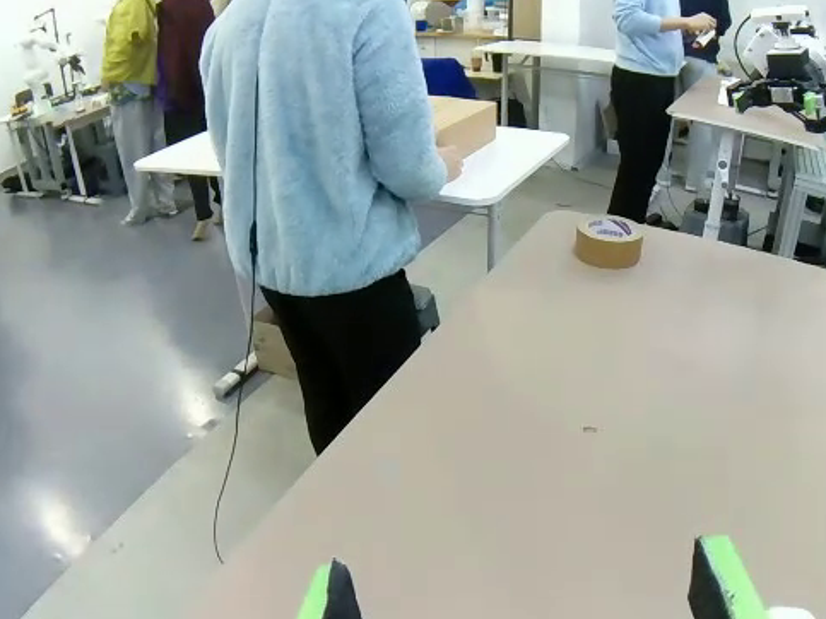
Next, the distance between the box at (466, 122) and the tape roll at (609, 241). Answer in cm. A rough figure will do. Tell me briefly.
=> Just about 64 cm.
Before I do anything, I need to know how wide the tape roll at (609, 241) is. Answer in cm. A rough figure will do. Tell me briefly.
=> 10 cm or so.
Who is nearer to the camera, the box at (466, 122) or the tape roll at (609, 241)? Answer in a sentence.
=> The tape roll is closer.
